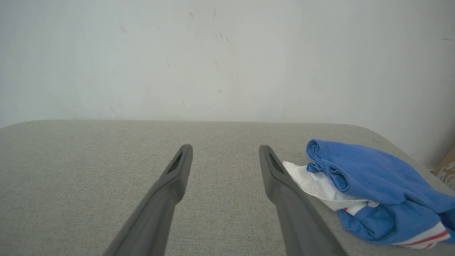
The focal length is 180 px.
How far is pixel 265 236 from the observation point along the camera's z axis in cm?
20.1

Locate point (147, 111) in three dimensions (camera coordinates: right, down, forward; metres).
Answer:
(-0.281, -0.055, 0.624)

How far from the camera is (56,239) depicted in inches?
7.52

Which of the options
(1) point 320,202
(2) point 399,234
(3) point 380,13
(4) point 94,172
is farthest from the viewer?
(3) point 380,13

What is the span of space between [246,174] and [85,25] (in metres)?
0.618

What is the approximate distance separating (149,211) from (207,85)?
53.3cm

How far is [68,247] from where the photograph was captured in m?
0.185

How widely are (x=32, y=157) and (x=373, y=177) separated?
1.831 feet

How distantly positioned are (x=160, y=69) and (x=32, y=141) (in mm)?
357

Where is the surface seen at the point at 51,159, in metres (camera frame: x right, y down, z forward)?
(-0.320, 0.059, 0.309)

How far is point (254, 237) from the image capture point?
19.9cm

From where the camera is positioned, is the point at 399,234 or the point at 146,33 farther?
the point at 146,33

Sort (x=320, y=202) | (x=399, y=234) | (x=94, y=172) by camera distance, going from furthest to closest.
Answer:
(x=94, y=172)
(x=320, y=202)
(x=399, y=234)

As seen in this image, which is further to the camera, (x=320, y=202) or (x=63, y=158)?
(x=63, y=158)

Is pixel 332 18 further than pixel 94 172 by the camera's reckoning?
Yes

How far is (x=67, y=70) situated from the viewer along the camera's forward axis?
0.563 meters

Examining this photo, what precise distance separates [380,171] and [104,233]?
0.349 meters

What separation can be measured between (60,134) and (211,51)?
1.439 ft

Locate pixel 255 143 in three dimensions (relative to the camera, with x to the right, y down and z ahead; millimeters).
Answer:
(61, 35, 363)

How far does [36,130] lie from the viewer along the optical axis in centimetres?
43.0

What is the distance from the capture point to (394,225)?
0.589 feet

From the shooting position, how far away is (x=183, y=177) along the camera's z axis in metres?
0.085

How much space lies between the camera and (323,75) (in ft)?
1.766
